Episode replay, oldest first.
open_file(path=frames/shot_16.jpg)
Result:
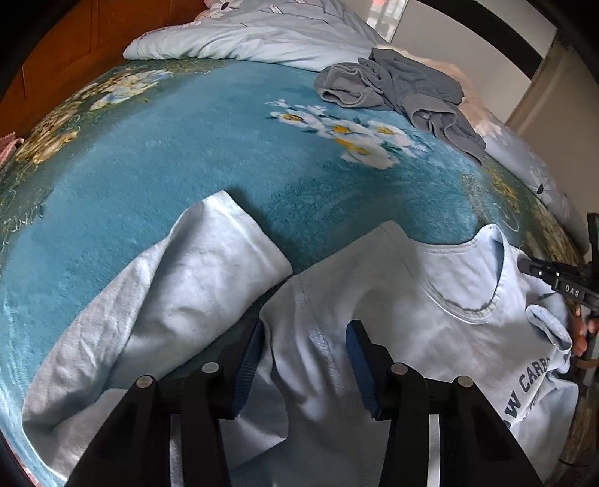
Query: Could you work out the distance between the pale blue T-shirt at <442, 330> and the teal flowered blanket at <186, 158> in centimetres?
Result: 25.5 cm.
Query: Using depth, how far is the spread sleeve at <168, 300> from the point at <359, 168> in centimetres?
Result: 20.1 cm.
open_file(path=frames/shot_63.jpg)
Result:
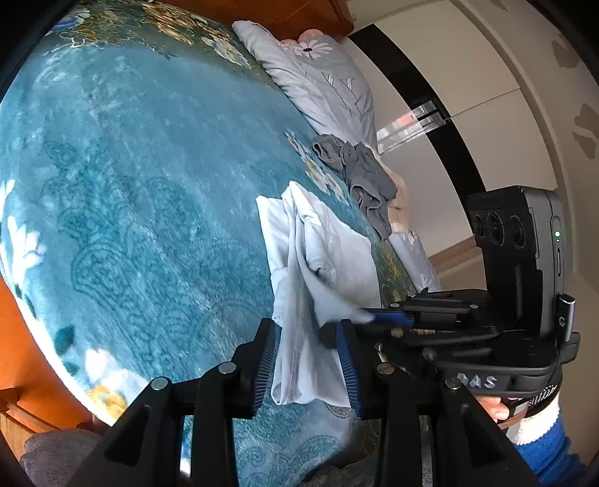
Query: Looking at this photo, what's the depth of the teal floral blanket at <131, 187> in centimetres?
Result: 12.4 cm.
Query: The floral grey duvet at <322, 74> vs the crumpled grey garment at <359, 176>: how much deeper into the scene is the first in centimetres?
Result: 17.4 cm.
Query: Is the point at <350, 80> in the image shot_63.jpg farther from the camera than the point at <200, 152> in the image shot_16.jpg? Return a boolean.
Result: True
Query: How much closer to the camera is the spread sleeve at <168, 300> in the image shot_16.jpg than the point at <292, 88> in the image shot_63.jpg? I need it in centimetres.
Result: 48.2 cm.
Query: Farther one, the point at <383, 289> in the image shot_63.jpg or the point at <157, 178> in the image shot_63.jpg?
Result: The point at <383, 289> in the image shot_63.jpg.
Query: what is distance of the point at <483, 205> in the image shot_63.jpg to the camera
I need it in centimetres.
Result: 11.6 cm.
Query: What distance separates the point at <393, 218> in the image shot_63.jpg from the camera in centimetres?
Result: 75.2 cm.
